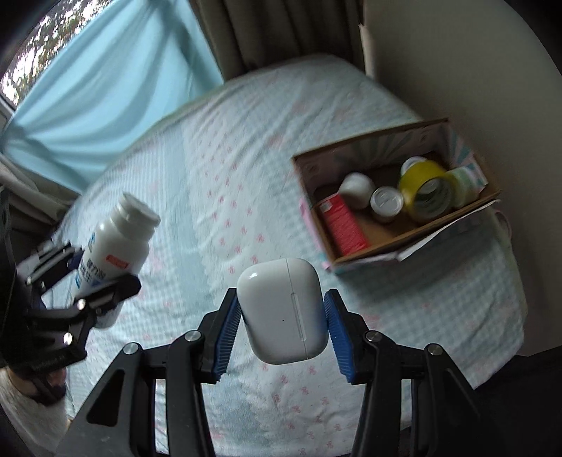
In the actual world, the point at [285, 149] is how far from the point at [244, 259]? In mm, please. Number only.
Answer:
251
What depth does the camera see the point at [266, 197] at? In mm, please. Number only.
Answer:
421
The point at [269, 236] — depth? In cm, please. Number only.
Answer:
40
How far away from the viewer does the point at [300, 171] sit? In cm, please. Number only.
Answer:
32
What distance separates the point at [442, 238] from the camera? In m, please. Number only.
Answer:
0.30
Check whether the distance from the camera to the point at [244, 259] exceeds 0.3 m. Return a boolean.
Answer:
true
